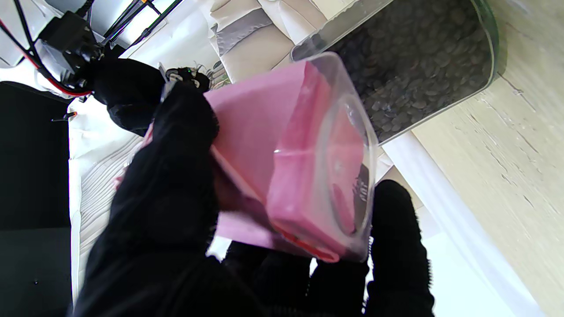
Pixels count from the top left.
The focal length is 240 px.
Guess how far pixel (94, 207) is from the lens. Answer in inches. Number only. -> 34.9
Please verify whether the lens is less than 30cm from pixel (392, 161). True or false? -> false
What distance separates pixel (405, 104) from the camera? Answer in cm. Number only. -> 17.2
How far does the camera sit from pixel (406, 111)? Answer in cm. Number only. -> 17.5
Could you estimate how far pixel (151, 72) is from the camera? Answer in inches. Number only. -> 10.8
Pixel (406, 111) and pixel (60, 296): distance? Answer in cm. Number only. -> 251.2
